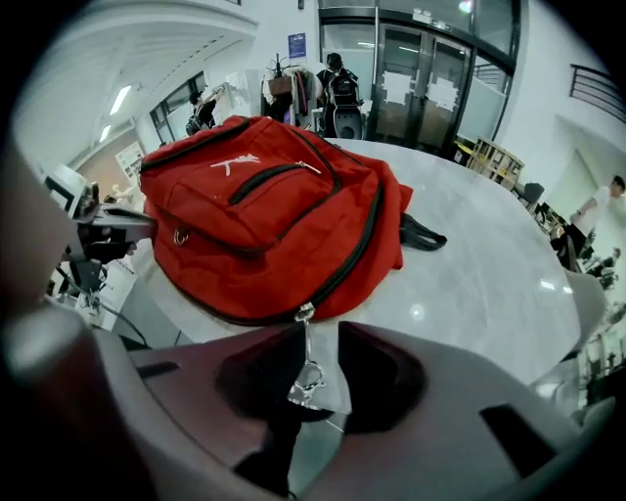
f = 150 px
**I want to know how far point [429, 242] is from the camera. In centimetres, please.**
16.5 cm

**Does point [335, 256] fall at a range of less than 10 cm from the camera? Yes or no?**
no

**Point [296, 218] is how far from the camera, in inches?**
6.6 in

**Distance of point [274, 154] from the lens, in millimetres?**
207 mm

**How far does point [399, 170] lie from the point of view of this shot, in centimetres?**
30.8 cm

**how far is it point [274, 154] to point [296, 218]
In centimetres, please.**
13.2 cm

